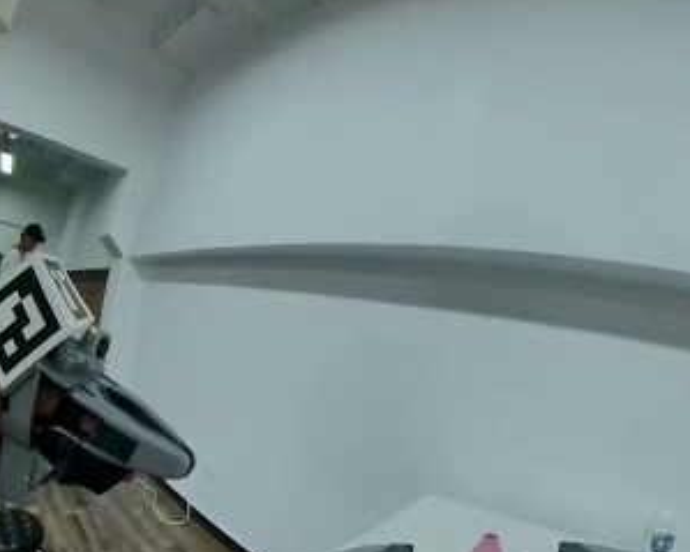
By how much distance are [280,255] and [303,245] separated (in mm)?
297

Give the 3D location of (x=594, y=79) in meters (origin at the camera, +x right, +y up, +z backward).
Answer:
(0.665, 0.644, -0.859)

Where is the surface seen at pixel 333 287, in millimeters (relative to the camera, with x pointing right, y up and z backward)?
(-46, -45, -1476)

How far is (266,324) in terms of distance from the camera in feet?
5.610

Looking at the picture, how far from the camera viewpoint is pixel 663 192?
64.0 centimetres

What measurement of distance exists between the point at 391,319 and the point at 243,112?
1.684 meters

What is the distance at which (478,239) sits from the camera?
0.933 meters

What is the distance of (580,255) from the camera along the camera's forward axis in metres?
0.735

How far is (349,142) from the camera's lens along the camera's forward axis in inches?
56.57

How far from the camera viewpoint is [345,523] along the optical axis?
1.133m

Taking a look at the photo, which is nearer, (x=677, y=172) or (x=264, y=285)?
(x=677, y=172)

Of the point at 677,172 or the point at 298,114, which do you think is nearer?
the point at 677,172

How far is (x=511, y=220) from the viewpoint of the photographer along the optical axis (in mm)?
888

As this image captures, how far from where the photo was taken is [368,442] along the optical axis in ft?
3.798

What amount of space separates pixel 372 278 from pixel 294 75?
1315 millimetres

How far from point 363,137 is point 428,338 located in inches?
31.49

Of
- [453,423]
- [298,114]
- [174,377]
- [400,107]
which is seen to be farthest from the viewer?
[174,377]

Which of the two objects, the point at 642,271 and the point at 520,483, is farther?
the point at 520,483

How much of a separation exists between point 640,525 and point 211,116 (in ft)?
10.369

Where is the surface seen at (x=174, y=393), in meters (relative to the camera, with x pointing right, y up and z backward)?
(-1.116, -0.673, -2.227)

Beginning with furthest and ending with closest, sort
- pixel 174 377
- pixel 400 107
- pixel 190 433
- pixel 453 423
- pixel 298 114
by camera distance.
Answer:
pixel 174 377, pixel 190 433, pixel 298 114, pixel 400 107, pixel 453 423

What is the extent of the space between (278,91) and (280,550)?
226.9cm

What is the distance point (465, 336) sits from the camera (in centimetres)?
103.4
